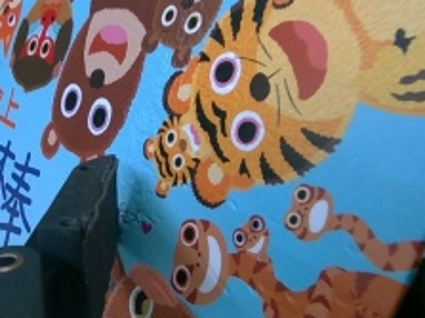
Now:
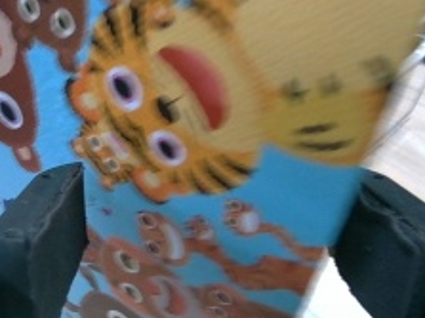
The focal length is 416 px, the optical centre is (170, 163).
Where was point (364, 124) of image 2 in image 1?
moved
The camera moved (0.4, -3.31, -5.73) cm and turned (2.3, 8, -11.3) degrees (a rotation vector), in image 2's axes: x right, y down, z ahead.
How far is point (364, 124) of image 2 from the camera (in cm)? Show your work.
In image 1: it moved, so can't triangulate
Depth by eye ~ 6.3 cm
